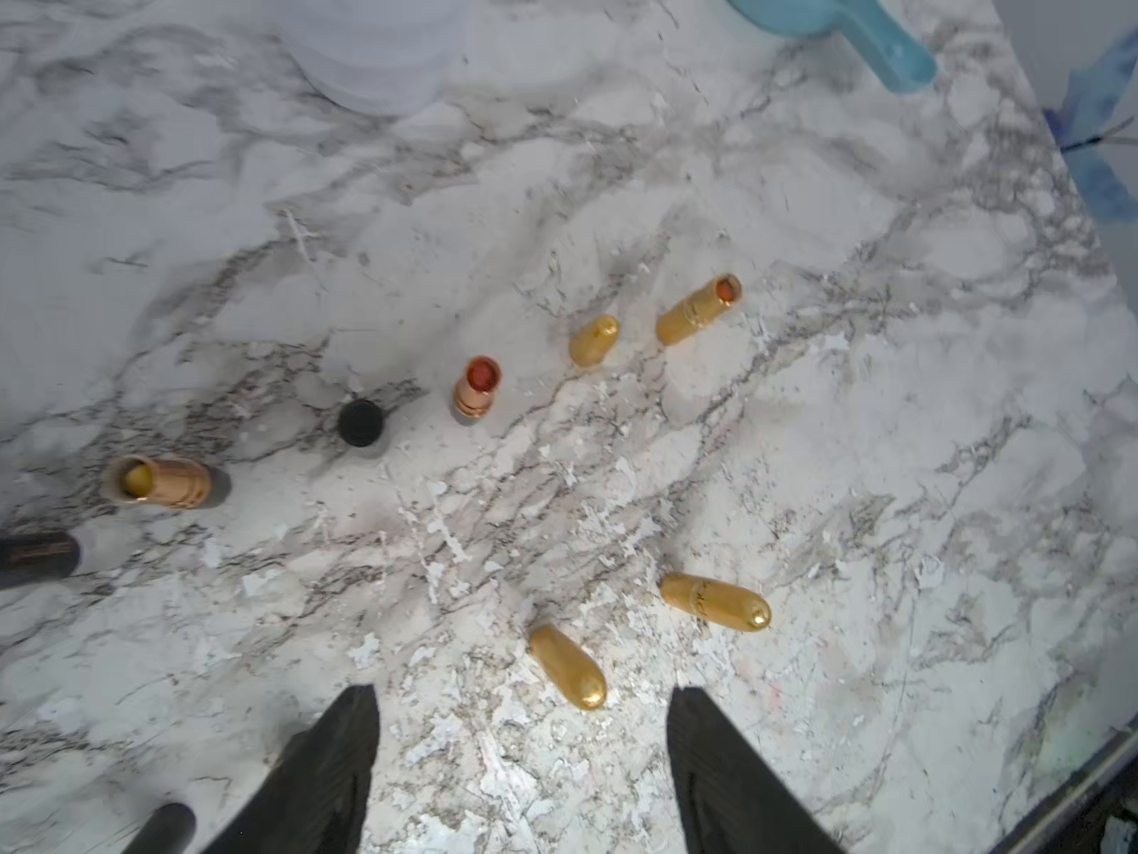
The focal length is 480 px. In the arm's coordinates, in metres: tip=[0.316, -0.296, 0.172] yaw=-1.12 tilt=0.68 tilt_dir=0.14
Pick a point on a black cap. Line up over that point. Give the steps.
Black cap: at (363, 416)
Where the gripper would land: (447, 596)
Gap right in the picture: about -0.041 m
Gap up in the picture: about 0.076 m
Picture right, in the arm's axes = (cos(yaw), sin(yaw)) = (cos(-1.12), sin(-1.12)) = (0.436, -0.900)
Picture up, in the arm's axes = (-sin(yaw), cos(yaw)) = (0.900, 0.436)
Move = gap right * picture right + gap up * picture up = -0.041 * (0.436, -0.900) + 0.076 * (0.900, 0.436) = (0.051, 0.070) m
Target = tip + move = (0.316, -0.296) + (0.051, 0.070) = (0.367, -0.226) m
Length of the move = sqrt(0.051^2 + 0.070^2) = 0.087 m
Lined up before the move (within 0.02 m)? 0.087 >= 0.02, so no
